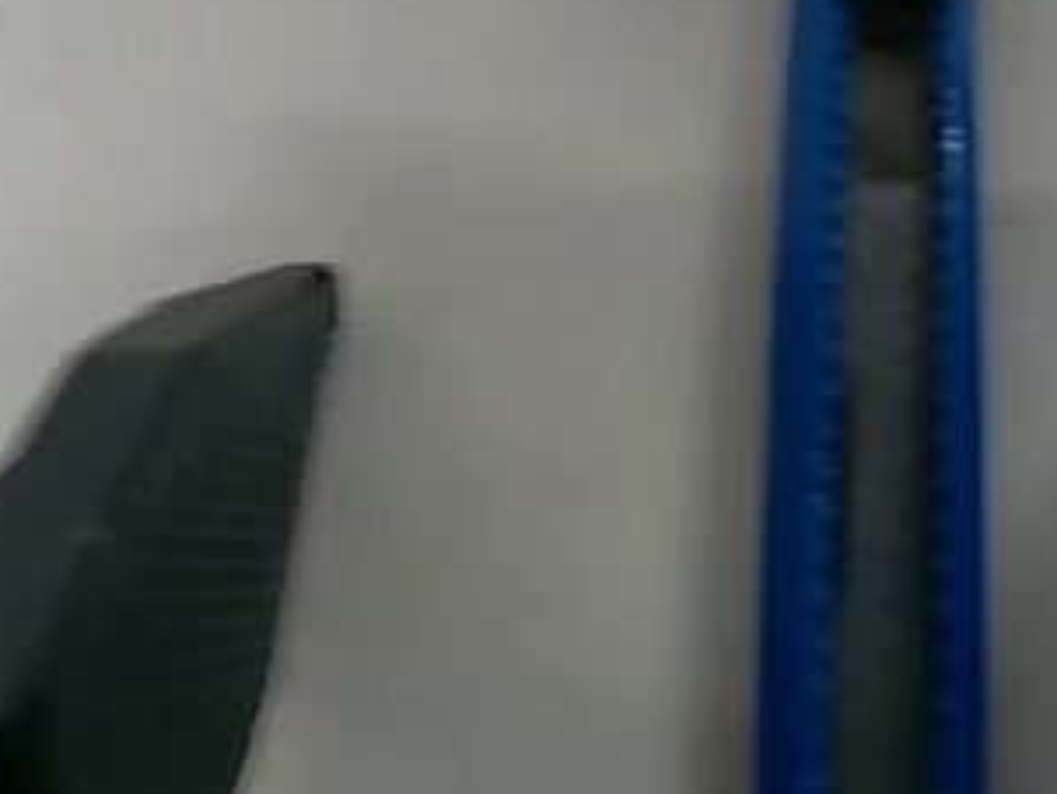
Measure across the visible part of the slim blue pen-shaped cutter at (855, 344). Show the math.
True span: about 1.4 cm
Endpoints: (775, 344), (978, 344)
Apparent span = 978 - 775 = 203 px
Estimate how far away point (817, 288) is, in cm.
9.6
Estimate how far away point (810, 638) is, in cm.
8.3
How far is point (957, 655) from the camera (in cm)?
8.3
